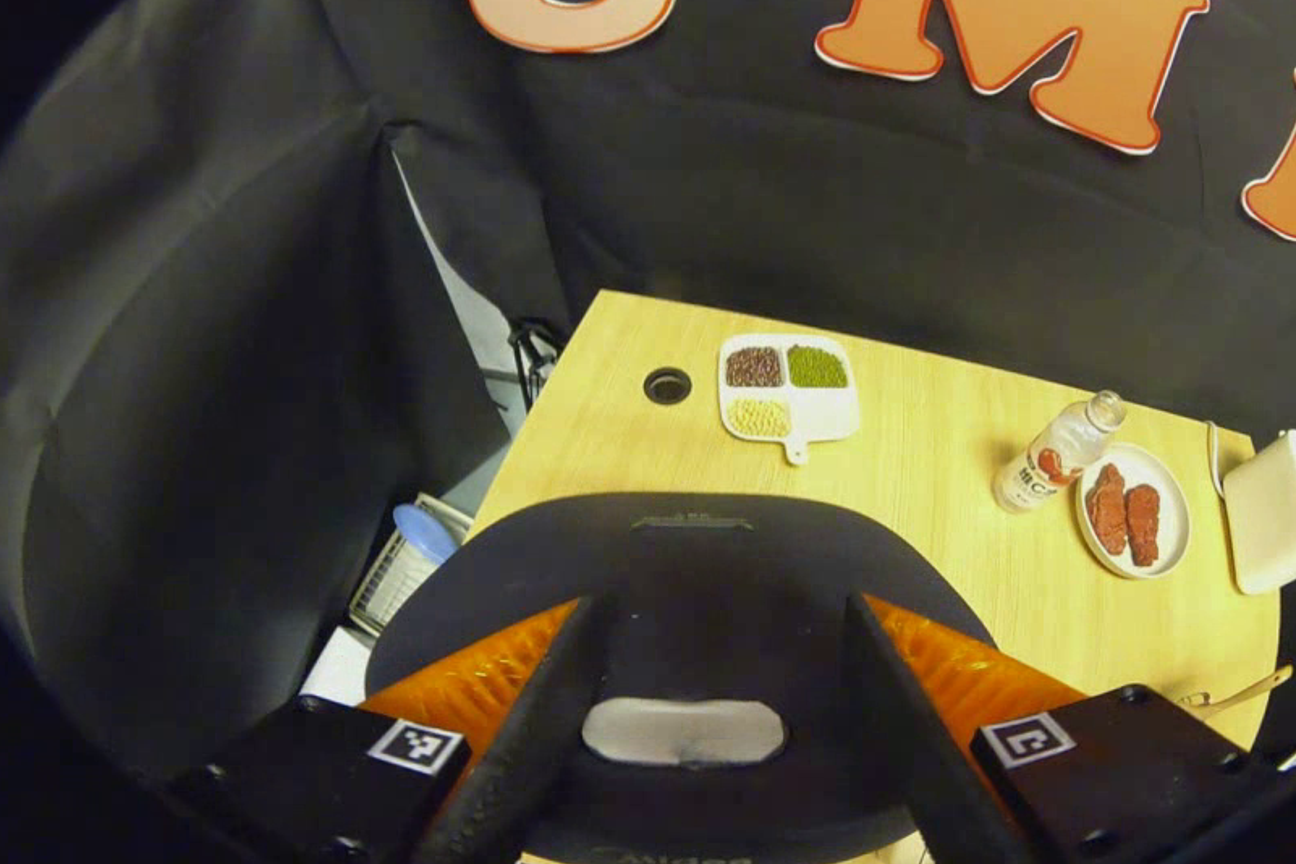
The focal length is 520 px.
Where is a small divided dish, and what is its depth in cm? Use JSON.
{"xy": [782, 371], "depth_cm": 62.0}
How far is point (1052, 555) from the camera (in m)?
0.454
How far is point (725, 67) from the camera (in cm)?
41.9
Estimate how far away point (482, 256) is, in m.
0.859
